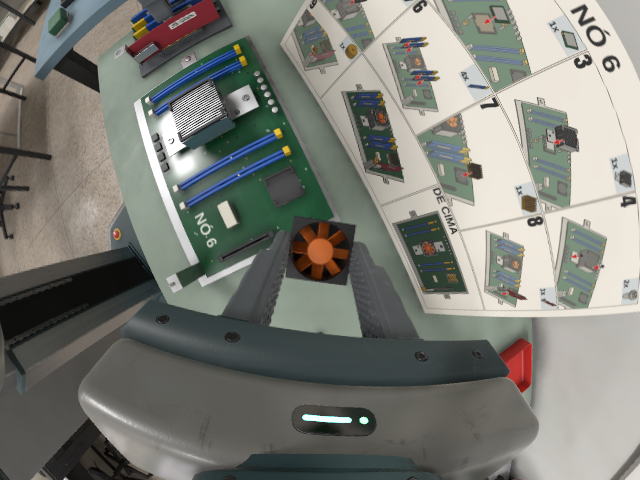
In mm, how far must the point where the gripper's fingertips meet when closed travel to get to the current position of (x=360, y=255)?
42

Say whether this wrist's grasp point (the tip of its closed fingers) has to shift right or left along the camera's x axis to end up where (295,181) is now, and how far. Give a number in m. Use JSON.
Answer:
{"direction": "left", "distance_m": 0.028}

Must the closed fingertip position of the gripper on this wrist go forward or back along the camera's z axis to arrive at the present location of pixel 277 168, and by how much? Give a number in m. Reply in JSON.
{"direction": "forward", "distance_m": 0.077}

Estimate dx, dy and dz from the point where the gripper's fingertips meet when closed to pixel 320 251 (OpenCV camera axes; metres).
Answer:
(0.000, 0.001, -0.007)

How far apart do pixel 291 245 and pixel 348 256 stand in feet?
0.154

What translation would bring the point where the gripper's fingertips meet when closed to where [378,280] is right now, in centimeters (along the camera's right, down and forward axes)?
(3.3, 1.5, -6.6)

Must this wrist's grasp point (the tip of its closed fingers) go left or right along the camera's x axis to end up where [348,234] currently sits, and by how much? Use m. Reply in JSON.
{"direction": "right", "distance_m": 0.022}

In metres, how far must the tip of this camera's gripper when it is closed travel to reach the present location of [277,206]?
0.102

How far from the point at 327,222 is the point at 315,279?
4.7cm

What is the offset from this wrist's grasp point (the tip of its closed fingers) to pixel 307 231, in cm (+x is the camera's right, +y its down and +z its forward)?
(-1.0, -1.5, -0.3)

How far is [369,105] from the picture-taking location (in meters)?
0.232

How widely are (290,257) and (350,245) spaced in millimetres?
48

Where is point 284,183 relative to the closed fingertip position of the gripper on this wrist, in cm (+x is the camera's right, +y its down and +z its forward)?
(-4.1, -7.3, 7.8)

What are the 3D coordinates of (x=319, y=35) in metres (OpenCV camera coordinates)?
(-0.001, -0.231, 0.222)

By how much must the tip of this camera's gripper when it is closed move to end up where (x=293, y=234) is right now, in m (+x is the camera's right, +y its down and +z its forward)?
(-0.021, -0.012, -0.010)

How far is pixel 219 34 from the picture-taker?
268 millimetres

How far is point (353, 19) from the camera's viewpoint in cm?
18.2

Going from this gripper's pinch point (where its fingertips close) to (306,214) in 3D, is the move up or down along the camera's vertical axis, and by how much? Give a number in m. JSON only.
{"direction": "up", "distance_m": 0.038}

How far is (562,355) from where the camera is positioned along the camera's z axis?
0.269m

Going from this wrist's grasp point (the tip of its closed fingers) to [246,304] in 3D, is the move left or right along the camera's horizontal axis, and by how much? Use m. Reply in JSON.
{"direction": "left", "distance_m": 0.031}
